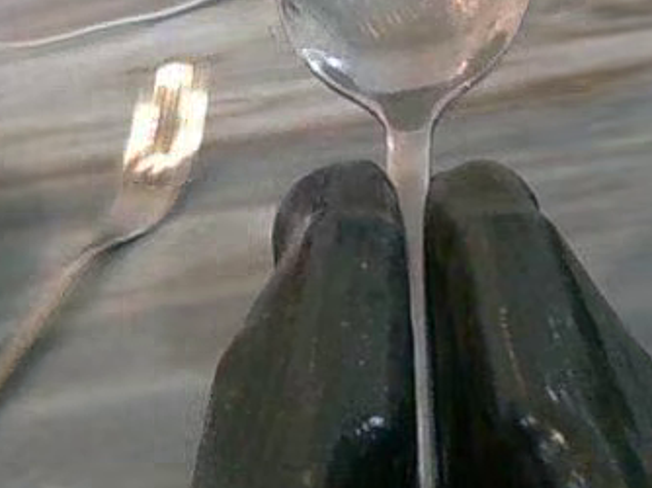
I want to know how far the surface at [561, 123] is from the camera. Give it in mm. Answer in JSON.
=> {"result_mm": 222}
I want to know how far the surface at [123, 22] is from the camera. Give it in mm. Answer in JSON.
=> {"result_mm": 350}
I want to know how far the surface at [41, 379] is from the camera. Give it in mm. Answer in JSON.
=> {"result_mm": 185}
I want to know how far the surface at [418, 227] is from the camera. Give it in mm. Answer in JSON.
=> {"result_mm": 102}
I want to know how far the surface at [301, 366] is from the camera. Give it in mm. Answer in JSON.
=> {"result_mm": 64}
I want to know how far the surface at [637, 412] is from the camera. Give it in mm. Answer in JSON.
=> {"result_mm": 63}
